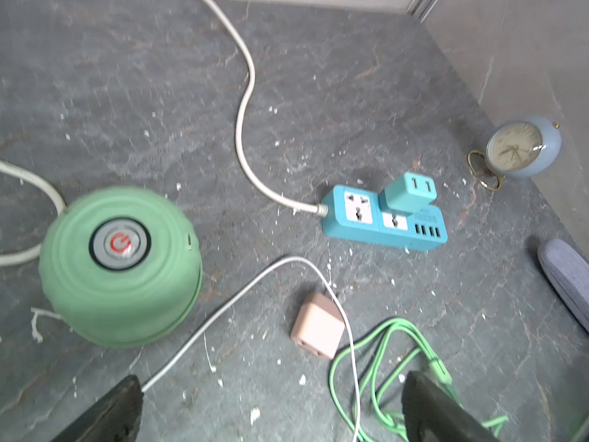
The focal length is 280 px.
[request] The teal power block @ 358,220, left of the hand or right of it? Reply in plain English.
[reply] The teal power block @ 358,220 is positioned to the gripper's right.
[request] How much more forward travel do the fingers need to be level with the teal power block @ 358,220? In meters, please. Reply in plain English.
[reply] Projected onto the approach axis, the distance from the fingertips to the teal power block @ 358,220 comes to 0.223 meters.
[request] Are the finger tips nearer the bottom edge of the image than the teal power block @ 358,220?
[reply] Yes.
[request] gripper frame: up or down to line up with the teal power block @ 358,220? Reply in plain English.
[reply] To aim directly at the teal power block @ 358,220, the end effector must shift, in its own frame, down.
